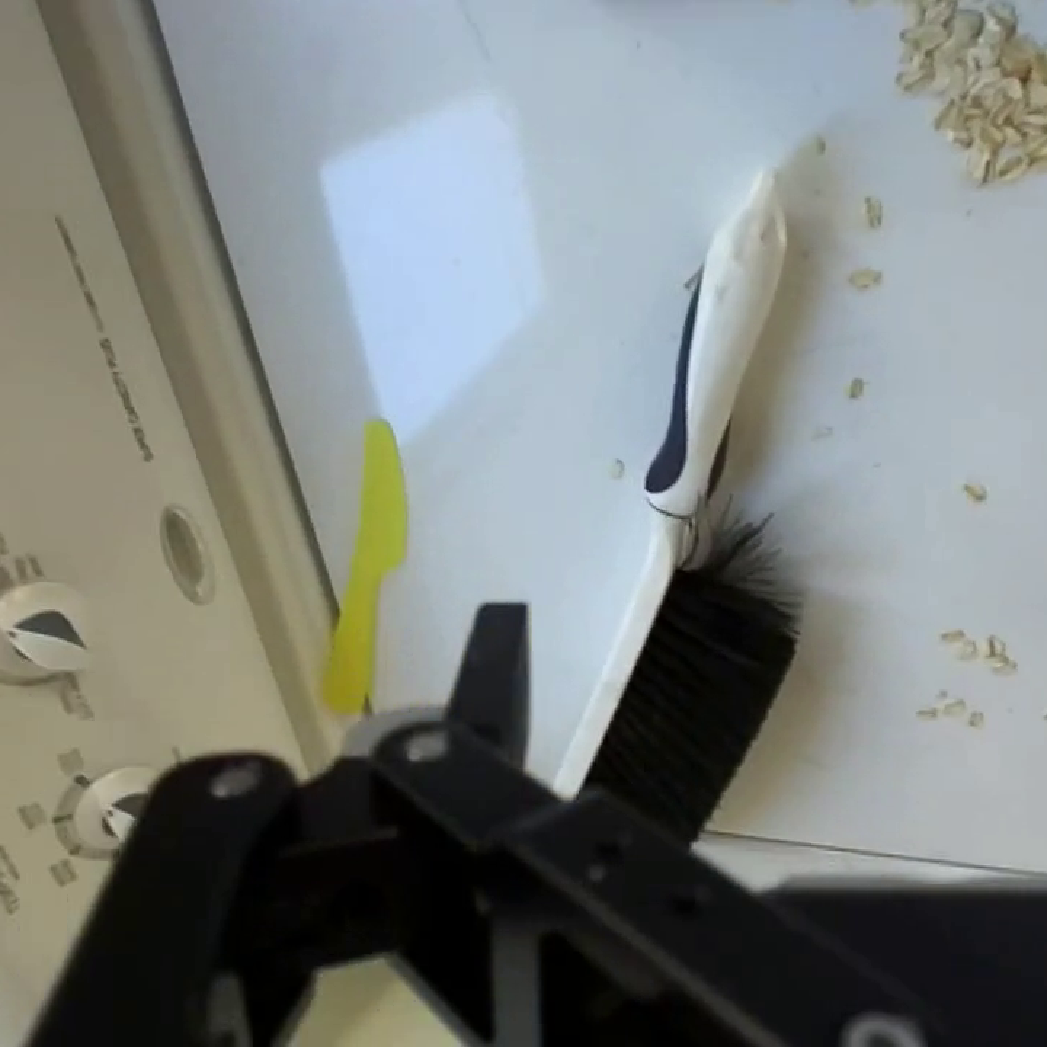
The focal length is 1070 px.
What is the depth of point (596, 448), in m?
0.41
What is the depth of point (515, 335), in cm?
39.2
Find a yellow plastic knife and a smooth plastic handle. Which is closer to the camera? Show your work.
Yellow plastic knife: at (378, 554), depth ≈ 47.0 cm
Smooth plastic handle: at (735, 293), depth ≈ 33.3 cm
Comparison: 33.3 < 47.0
Closer: smooth plastic handle
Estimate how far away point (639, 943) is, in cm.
8.1
